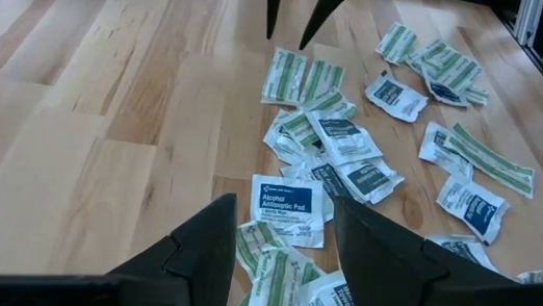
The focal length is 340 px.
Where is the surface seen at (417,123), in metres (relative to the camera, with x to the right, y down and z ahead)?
(0.141, -0.029, 0.330)

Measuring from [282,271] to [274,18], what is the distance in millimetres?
227

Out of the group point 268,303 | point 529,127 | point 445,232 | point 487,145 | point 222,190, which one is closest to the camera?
point 268,303

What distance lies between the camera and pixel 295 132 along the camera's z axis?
0.281 meters

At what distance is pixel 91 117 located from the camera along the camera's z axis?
0.250 m

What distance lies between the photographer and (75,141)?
234mm

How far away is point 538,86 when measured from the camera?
42.9cm

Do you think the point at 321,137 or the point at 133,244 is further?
the point at 321,137

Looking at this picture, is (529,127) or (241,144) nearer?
(241,144)

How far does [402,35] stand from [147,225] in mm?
379

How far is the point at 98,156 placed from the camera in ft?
0.756

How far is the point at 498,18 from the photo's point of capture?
0.536 meters

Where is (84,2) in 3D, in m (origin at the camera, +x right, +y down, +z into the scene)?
(-0.190, -0.153, 0.335)

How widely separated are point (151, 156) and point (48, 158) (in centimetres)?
6.7

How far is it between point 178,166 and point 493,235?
24.5 cm

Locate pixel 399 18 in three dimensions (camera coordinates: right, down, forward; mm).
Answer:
(174, -183, 463)

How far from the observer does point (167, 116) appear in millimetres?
267

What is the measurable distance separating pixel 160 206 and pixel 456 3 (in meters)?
0.551

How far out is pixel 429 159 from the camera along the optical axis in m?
0.300

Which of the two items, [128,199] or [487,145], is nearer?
[128,199]

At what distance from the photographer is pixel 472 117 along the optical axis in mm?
357

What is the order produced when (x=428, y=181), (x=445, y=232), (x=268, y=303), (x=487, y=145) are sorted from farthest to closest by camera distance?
1. (x=487, y=145)
2. (x=428, y=181)
3. (x=445, y=232)
4. (x=268, y=303)
